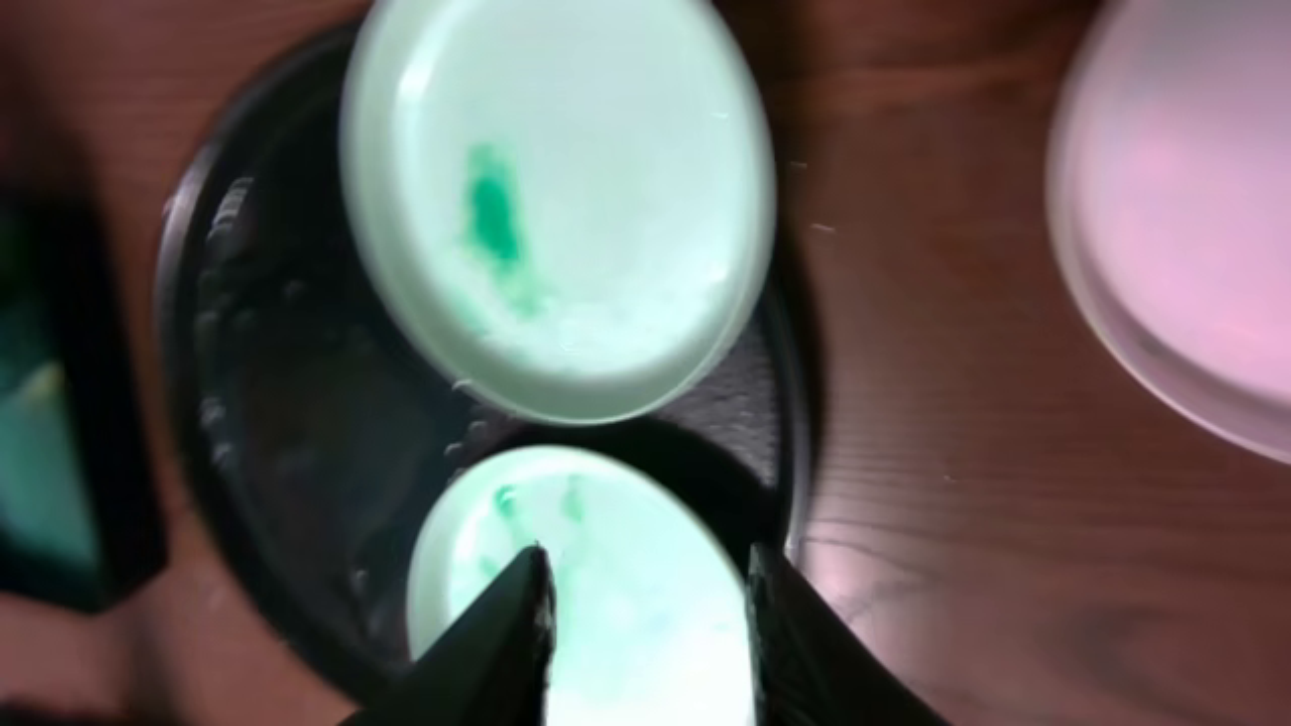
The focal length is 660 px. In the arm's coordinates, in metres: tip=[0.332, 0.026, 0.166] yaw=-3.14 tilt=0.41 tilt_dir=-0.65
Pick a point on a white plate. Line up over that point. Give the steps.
White plate: pixel (1191, 202)
Where the gripper would land: (788, 376)
Offset right in the picture ≈ 0.122 m
Offset up in the picture ≈ 0.065 m
Picture right, in the arm's axes = (cos(yaw), sin(yaw)) = (cos(-3.14), sin(-3.14)) = (-1.000, -0.002)
Picture up, in the arm's axes = (-sin(yaw), cos(yaw)) = (0.002, -1.000)
Move = offset right * picture right + offset up * picture up = 0.122 * (-1.000, -0.002) + 0.065 * (0.002, -1.000) = (-0.122, -0.065) m
Goal = tip + move = (0.332, 0.026) + (-0.122, -0.065) = (0.210, -0.039) m
Distance to move = sqrt((-0.122)^2 + (-0.065)^2) = 0.138 m
Lined up to begin with (within 0.02 m)? 0.138 >= 0.02, so no
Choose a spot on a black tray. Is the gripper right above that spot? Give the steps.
Black tray: pixel (265, 406)
Where the gripper would land: (788, 376)
Offset right in the picture ≈ -0.287 m
Offset up in the picture ≈ -0.041 m
Picture right, in the arm's axes = (cos(yaw), sin(yaw)) = (cos(-3.14), sin(-3.14)) = (-1.000, -0.002)
Picture up, in the arm's axes = (-sin(yaw), cos(yaw)) = (0.002, -1.000)
Move = offset right * picture right + offset up * picture up = -0.287 * (-1.000, -0.002) + (-0.041) * (0.002, -1.000) = (0.287, 0.042) m
Goal = tip + move = (0.332, 0.026) + (0.287, 0.042) = (0.619, 0.068) m
Distance to move = sqrt(0.287^2 + 0.042^2) = 0.290 m
Lined up (within 0.02 m)? 0.290 >= 0.02, so no
